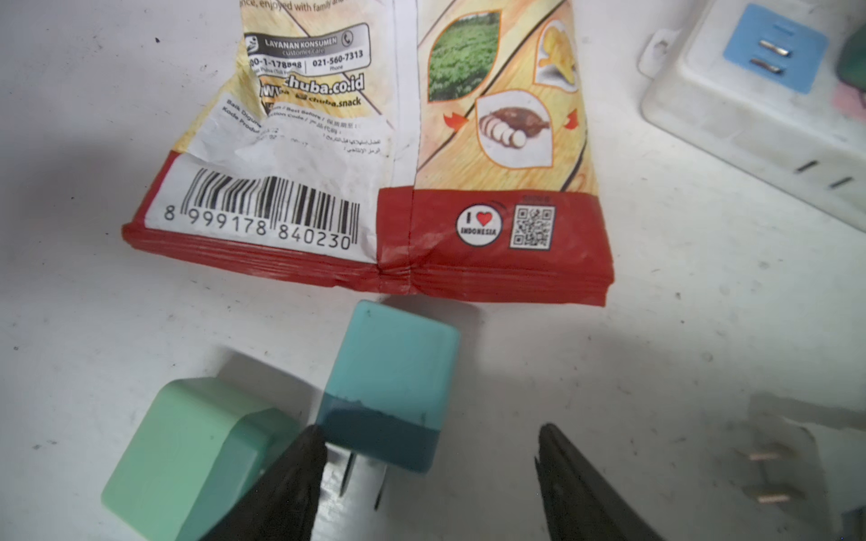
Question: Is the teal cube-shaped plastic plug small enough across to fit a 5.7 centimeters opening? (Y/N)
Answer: Y

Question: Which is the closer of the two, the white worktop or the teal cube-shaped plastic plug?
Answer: the teal cube-shaped plastic plug

